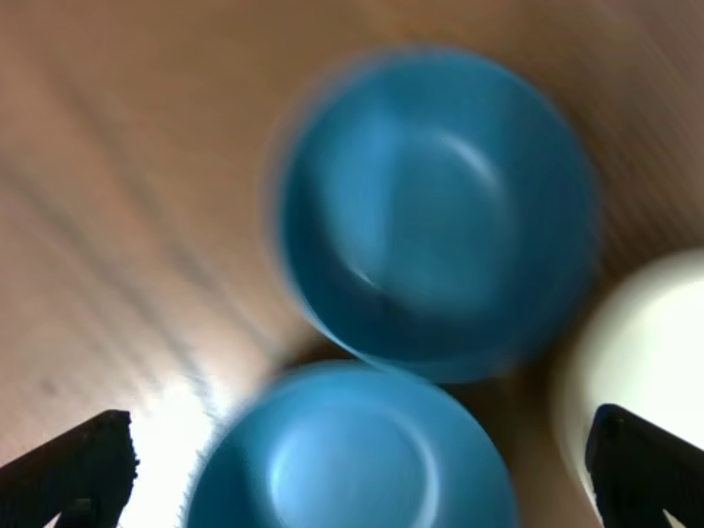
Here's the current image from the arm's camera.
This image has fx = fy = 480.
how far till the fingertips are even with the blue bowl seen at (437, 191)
Estimated 0.23 meters.
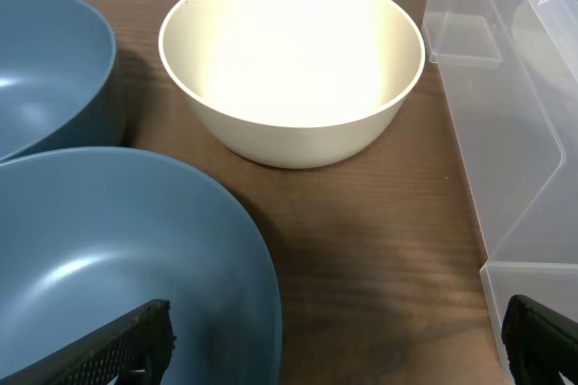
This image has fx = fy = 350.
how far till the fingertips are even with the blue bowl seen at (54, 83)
Estimated 0.20 meters.
